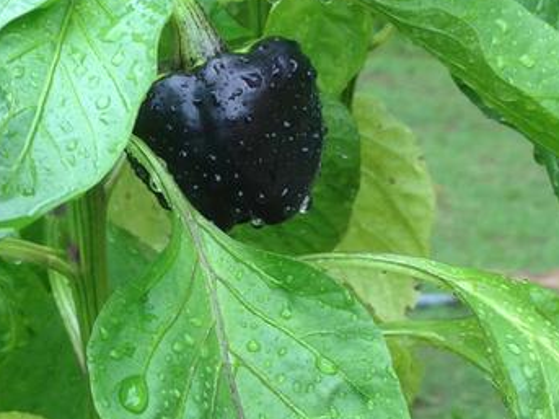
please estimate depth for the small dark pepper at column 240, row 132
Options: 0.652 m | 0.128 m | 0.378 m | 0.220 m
0.652 m
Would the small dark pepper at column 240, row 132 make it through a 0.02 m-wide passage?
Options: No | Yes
No
